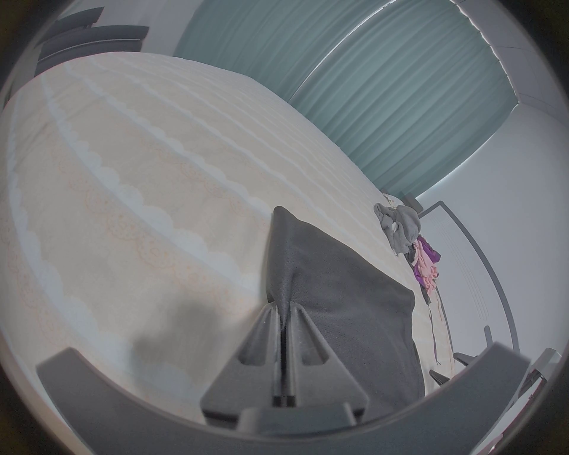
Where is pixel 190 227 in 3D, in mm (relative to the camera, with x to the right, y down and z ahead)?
(-67, 0, 99)

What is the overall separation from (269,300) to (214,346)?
0.048 metres

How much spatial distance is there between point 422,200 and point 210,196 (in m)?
2.032

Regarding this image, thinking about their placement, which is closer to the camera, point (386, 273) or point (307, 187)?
point (307, 187)

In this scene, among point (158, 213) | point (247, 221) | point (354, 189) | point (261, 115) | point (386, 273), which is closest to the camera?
point (158, 213)

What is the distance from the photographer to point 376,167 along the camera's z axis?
4.618 ft

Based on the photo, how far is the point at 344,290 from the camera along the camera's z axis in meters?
0.156

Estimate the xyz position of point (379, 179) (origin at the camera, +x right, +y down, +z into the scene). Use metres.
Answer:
(1.051, -0.531, 1.483)

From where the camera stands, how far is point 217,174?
143 mm

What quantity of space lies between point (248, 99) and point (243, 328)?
53.8 centimetres

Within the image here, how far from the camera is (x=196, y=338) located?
0.066 m

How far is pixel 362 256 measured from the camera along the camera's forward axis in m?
0.246

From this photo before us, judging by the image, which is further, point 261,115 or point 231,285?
point 261,115

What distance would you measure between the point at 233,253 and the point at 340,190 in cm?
33.9

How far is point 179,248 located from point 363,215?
40.7 cm

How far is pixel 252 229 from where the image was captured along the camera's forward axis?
0.133 m

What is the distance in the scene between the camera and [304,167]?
29.6 cm

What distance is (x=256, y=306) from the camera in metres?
0.098

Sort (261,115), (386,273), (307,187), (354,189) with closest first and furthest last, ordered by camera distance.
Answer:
(307,187)
(386,273)
(261,115)
(354,189)

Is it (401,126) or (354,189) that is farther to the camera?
(401,126)

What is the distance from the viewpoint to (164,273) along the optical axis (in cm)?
7.4

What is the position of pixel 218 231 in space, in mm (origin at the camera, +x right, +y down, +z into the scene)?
(-50, 3, 112)

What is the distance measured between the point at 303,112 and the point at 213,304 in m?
1.646
